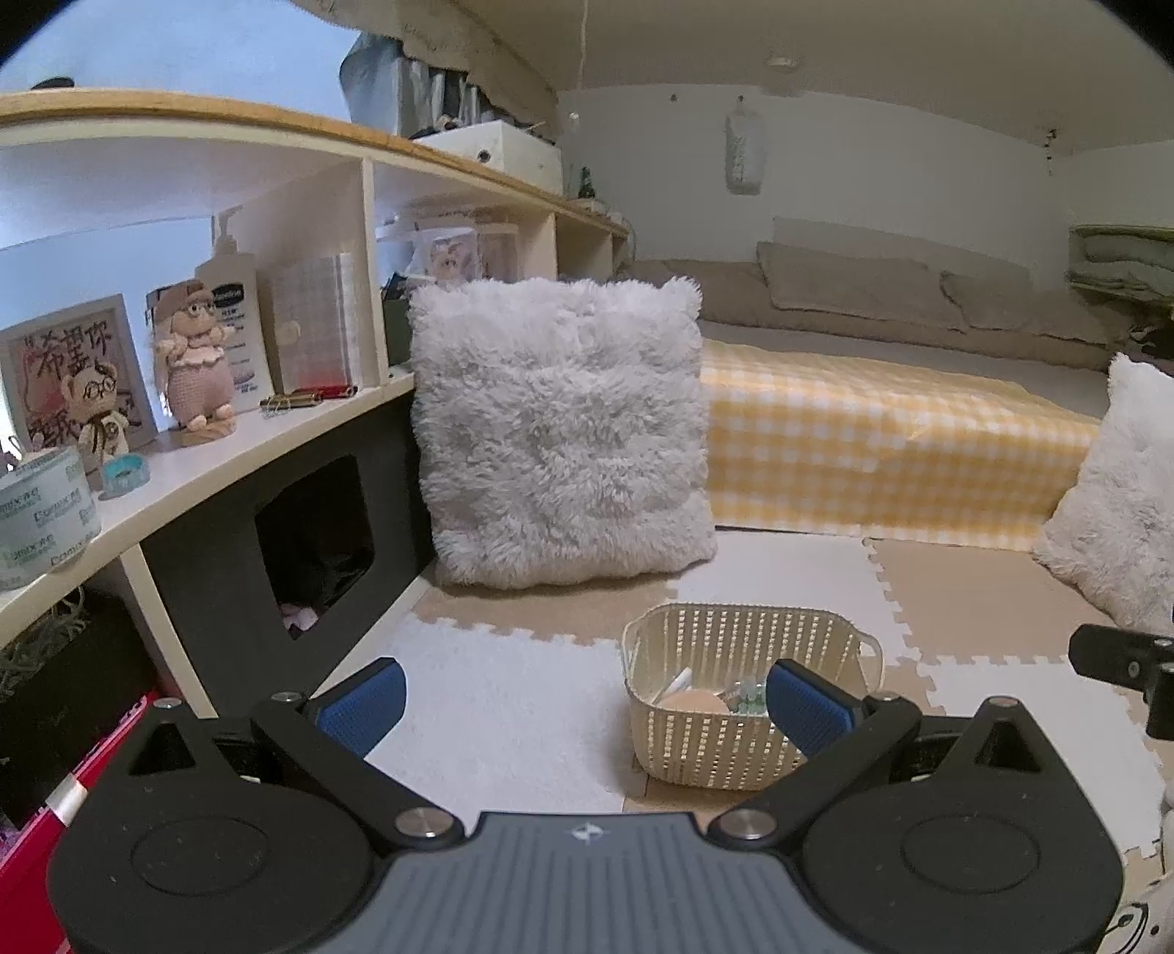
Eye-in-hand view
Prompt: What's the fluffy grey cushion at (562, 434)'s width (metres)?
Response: Around 0.351 m, I'd say.

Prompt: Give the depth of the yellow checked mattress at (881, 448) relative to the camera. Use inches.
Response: Somewhere near 26.1 in.

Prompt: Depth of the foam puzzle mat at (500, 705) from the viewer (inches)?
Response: I'd say 19.1 in.

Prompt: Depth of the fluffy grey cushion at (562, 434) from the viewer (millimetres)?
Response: Roughly 591 mm from the viewpoint.

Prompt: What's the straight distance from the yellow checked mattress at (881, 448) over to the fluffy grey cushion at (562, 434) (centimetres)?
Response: ~43.6 cm

